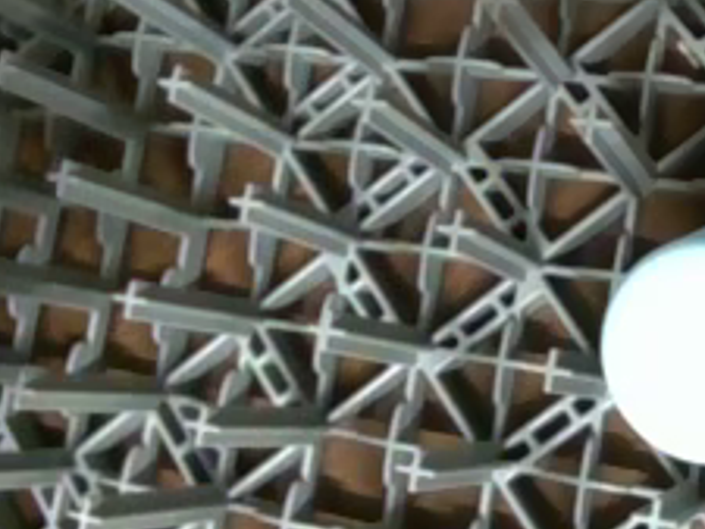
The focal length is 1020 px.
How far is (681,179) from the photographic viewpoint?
35.9 cm

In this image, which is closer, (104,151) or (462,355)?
(462,355)

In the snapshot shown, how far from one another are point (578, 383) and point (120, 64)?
0.844ft

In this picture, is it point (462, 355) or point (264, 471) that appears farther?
point (264, 471)

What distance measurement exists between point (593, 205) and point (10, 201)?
10.02 inches

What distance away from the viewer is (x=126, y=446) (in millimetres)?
462

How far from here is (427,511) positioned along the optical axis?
39.6 cm

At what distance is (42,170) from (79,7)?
0.076 meters

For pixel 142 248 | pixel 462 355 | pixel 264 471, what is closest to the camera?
pixel 462 355

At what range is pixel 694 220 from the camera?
1.191 feet

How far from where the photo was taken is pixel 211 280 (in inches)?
17.73

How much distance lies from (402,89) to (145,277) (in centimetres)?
14.1

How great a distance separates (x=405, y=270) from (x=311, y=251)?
0.138 ft

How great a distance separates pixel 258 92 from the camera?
0.447m

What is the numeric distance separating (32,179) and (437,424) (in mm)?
218

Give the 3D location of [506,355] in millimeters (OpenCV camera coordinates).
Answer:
(57, 34, 372)

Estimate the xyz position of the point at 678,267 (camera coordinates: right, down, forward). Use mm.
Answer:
(81, 1, 243)

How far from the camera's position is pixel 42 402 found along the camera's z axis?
0.384 metres

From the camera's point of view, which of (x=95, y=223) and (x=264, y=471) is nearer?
(x=264, y=471)

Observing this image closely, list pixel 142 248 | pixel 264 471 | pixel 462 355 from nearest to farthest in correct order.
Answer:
pixel 462 355 → pixel 264 471 → pixel 142 248

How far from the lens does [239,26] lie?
45.2 centimetres

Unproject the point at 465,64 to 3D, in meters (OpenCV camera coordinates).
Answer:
(0.045, -0.078, 0.396)

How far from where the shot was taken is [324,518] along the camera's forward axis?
16.25 inches
